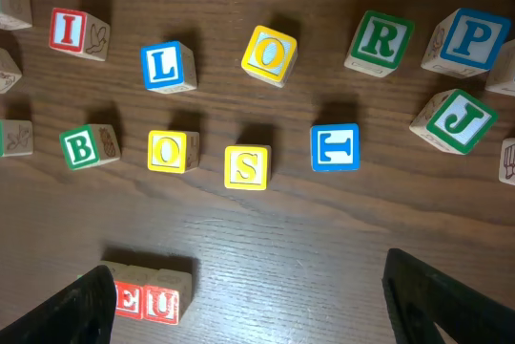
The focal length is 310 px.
[request] An arrow in the image starts at the wooden cube @ x=455, y=119 and ends at the wooden block @ x=271, y=53. Ignoring vertical movement, which way does it point, left or right?
A: left
B: right
[reply] A
[request] If the photo were read like a map with north at the top, which of the wooden block @ x=271, y=53 or the wooden cube @ x=455, y=119 would be further south?
A: the wooden block
B: the wooden cube
[reply] B
[request] If the image were rotated 180 degrees, which side of the wooden cube @ x=455, y=119 would the wooden block @ x=271, y=53 be on, left or right?
A: left
B: right
[reply] B
